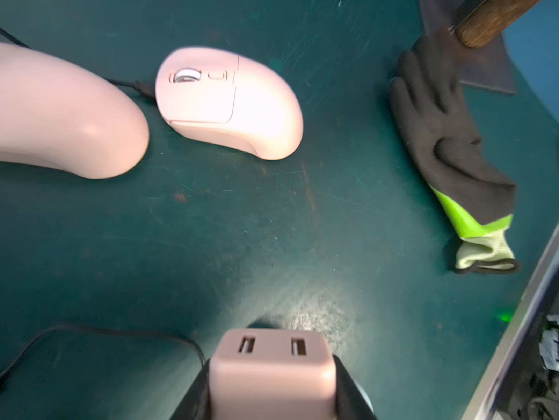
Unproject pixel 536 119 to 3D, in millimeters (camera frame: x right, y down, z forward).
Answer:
(342, -113, 336)

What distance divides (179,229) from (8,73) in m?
0.107

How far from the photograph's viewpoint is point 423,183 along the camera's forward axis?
24.1cm

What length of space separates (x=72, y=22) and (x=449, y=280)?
358 millimetres

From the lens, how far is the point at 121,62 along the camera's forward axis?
0.552ft

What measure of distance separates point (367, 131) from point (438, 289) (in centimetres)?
15.3

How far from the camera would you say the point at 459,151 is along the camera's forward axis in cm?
24.1

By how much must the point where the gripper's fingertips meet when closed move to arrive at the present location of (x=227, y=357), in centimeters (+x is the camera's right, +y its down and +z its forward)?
(-1.3, -1.4, -2.1)

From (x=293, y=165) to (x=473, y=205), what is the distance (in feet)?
0.583

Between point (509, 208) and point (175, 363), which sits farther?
point (509, 208)

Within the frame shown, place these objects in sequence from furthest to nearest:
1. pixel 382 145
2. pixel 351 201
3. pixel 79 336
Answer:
pixel 382 145, pixel 351 201, pixel 79 336

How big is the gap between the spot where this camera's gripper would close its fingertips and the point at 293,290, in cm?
8.3

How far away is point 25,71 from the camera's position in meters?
0.118

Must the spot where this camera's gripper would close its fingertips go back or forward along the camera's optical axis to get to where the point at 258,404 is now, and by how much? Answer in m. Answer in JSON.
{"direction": "back", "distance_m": 0.024}

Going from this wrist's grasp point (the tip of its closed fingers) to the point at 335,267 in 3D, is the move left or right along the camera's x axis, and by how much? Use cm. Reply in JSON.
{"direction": "right", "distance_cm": 4.9}

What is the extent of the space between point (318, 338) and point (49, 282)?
0.503 feet

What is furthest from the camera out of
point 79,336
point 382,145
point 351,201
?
point 382,145

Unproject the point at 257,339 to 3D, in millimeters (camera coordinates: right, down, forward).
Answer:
(-8, 43, 79)

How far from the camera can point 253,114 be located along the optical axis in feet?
0.529

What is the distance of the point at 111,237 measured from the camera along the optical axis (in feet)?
0.468

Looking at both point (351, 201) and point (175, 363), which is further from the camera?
point (351, 201)

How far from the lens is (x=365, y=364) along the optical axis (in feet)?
0.591

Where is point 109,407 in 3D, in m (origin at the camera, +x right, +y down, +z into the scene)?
(-0.098, 0.105, 0.123)

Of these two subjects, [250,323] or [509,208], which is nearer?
[250,323]

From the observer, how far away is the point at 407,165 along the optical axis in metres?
0.239

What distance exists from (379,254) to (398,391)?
0.102m

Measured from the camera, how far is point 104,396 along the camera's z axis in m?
0.123
